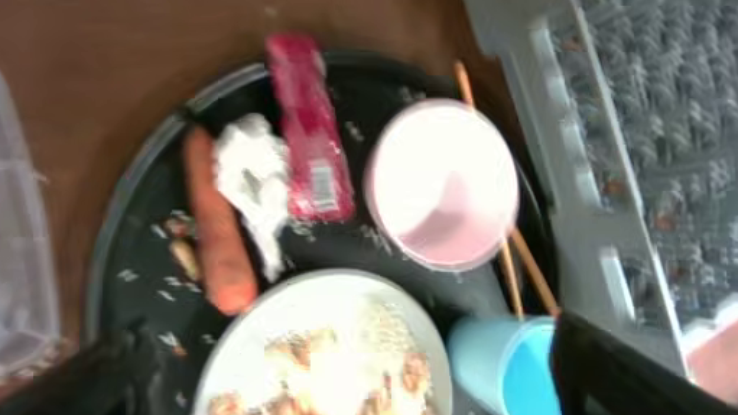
open gripper how much for the wrapper?
Answer:
0.039 meters
For this image, determine the depth of the bowl.
Answer:
0.392 meters
What distance is there between the wrapper at [304, 127] and the bowl at [441, 184]?
Answer:
0.131 meters
Measure the wrapper for me, longest side.
Answer:
0.135 meters
How far away from the viewer does the wrapper sit?
Answer:
0.330 meters
